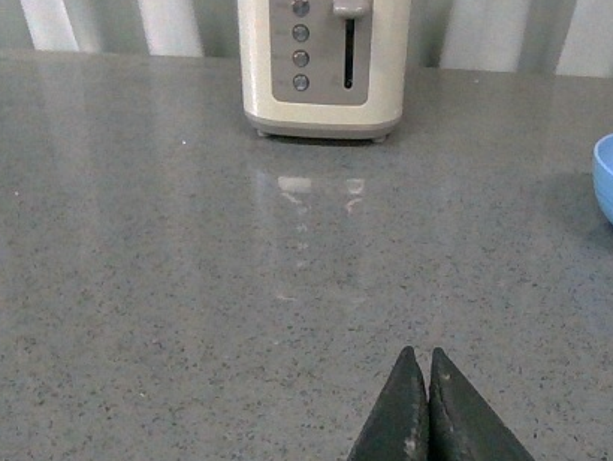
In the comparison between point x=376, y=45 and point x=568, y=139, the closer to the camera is point x=376, y=45.
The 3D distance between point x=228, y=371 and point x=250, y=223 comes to 6 in.
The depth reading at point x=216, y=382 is 12 in.
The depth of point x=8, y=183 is 20 in.
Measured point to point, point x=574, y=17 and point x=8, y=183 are 26 in apart.
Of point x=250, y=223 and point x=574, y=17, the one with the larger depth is point x=574, y=17.
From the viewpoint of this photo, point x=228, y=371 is 12 in away.
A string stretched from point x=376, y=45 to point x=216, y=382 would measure 13 in.
